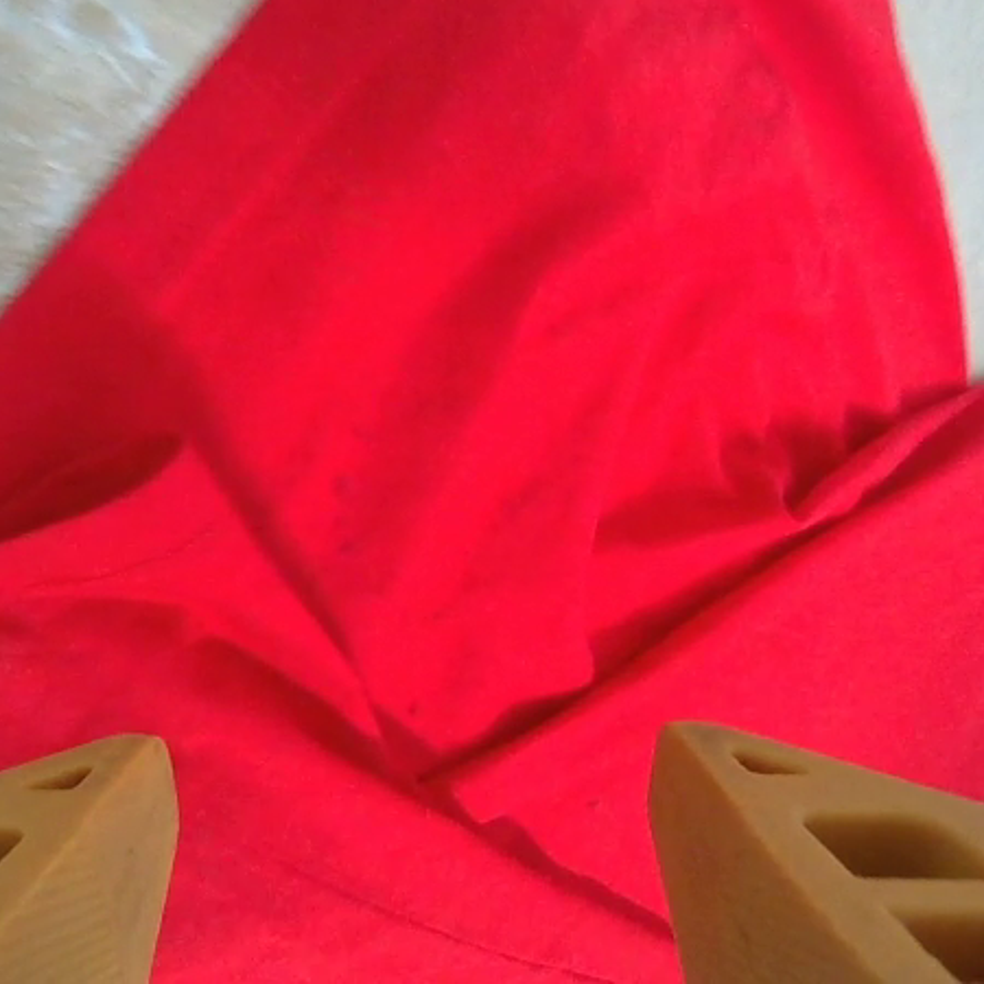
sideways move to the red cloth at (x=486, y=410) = 18mm right
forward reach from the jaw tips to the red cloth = 101mm
